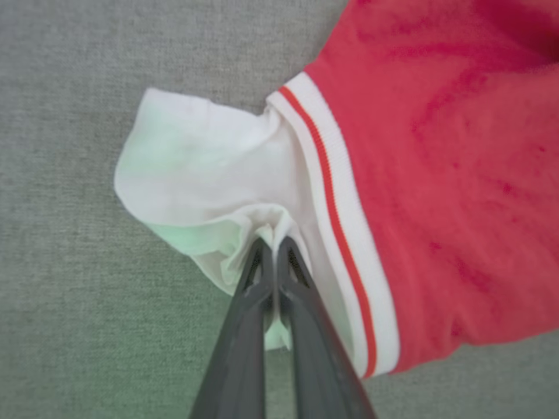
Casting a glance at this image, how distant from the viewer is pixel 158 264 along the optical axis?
10.6cm

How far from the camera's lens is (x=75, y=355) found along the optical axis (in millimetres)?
99

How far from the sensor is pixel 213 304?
11.0 centimetres

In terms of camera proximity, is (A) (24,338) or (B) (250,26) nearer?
(A) (24,338)

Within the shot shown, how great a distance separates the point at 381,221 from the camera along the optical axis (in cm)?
11.4

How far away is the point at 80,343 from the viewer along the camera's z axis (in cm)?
9.9

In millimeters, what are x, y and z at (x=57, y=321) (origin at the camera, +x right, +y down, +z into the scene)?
(-79, 40, 98)

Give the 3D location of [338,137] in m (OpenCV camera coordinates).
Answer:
(0.024, -0.029, 0.114)

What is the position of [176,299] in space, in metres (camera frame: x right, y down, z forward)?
(-0.039, 0.034, 0.107)

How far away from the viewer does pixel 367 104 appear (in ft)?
0.39

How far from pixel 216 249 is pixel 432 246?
0.09 metres

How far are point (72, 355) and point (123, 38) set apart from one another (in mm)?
121

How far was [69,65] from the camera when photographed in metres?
0.10

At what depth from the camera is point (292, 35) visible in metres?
0.12

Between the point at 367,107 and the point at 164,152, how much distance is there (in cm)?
8.3

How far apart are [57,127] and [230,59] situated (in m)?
0.07

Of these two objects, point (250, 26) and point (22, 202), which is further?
point (250, 26)

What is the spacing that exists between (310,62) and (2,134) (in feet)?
0.40

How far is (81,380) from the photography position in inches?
3.91

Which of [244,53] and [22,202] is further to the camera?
[244,53]

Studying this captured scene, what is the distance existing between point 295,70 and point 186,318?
11.1 cm
